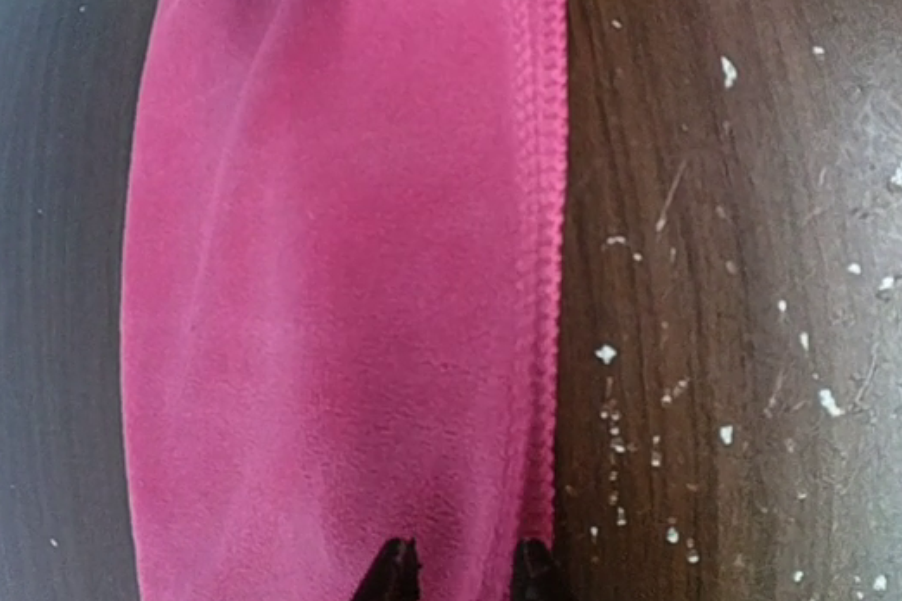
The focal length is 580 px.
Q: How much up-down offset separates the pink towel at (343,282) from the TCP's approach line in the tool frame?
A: up by 2.7 cm
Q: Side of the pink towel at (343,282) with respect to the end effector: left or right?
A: left
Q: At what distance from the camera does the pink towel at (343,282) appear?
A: 13.5 cm
